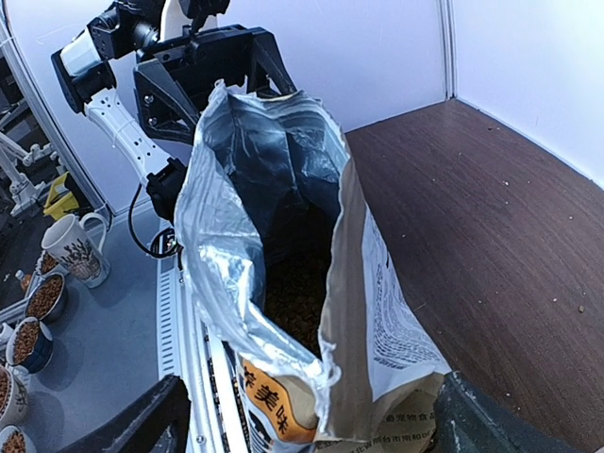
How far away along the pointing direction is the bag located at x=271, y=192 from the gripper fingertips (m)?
0.168 m
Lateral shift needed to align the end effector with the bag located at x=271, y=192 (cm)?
left by 2.9 cm
